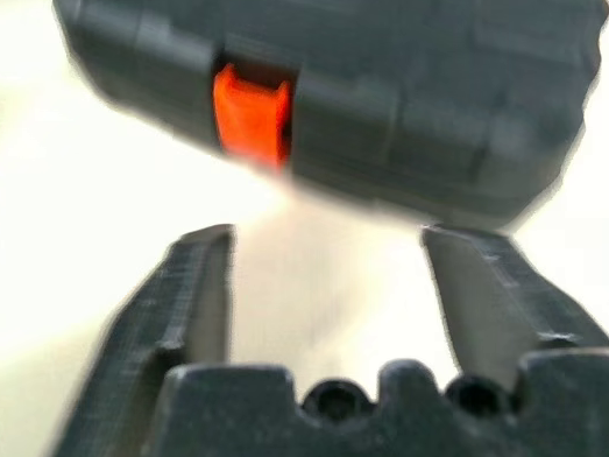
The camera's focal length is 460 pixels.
Question: I'd like the distance from the camera to the spot at [284, 178]. (in cm) No need to be exact.
Answer: I'd say 20 cm.

Question: please estimate depth for the spot at [273, 163]
(in cm) No need to be exact.
Answer: Approximately 19 cm.

Question: Is the spot at [86, 49] less than 10 cm away from where the picture was taken?
Answer: No.

Question: Please report the distance between the lens and the spot at [413, 64]. (in cm) No need to be exact.
Answer: The camera is 16 cm from the spot at [413, 64].

Question: Taking depth into account, what's the distance between the spot at [413, 64] and the spot at [284, 178] (cm)? No need to be exact.
Answer: roughly 7 cm

Question: What's the depth to the spot at [361, 76] (cm)? No need to be exact.
Answer: Roughly 16 cm from the viewpoint.

Question: how far apart the spot at [213, 100] and the spot at [361, 76]
(in cm) No need to be exact.
Answer: Straight line: 6 cm.

Question: What's the z-distance of the spot at [304, 72] from the camera (cm)? No need to be exact.
Answer: About 16 cm.

